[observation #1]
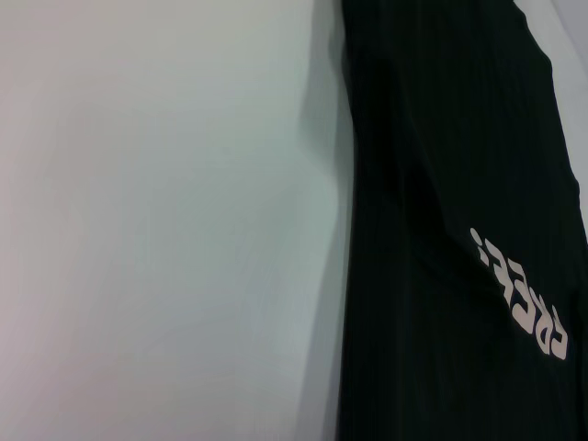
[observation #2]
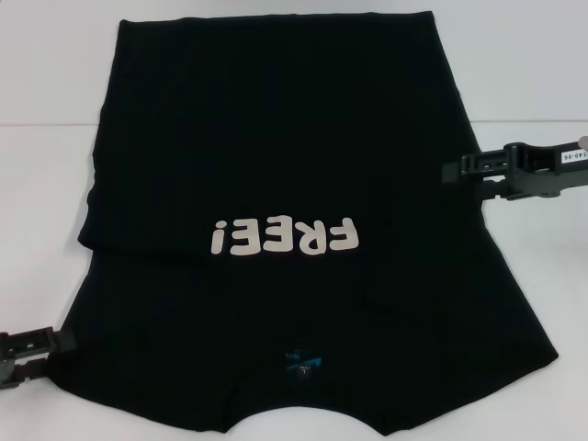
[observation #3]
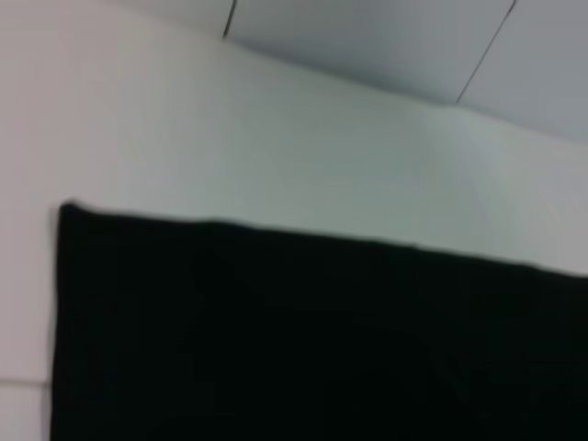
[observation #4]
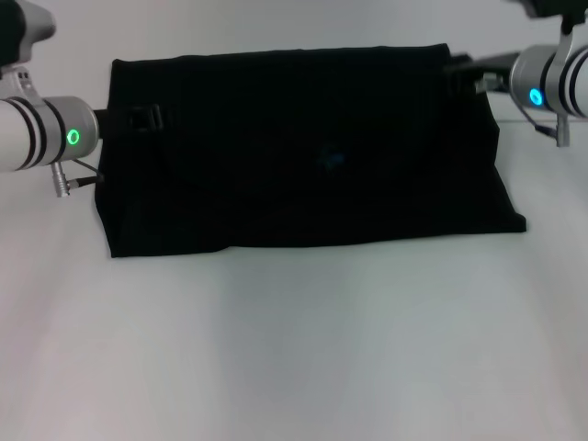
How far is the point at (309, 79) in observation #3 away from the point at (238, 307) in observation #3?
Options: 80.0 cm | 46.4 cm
46.4 cm
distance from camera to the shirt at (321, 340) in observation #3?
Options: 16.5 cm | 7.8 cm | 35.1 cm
35.1 cm
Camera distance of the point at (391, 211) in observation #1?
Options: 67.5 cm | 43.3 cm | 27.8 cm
27.8 cm
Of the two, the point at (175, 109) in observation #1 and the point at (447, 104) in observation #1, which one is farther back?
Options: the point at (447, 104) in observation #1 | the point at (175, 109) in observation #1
the point at (447, 104) in observation #1
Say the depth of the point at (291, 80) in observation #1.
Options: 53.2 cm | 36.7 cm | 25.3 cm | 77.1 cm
25.3 cm
